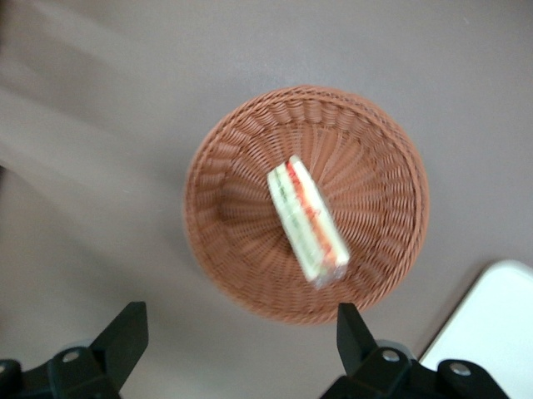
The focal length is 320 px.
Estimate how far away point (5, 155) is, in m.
0.448
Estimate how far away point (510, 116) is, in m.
0.400
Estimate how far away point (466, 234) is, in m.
0.433
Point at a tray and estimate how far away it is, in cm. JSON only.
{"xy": [491, 325], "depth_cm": 45.5}
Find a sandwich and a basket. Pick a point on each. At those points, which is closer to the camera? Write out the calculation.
Sandwich: pixel (307, 219), depth ≈ 34.6 cm
Basket: pixel (226, 174), depth ≈ 42.6 cm
Depths: 34.6 < 42.6
Closer to the camera: sandwich
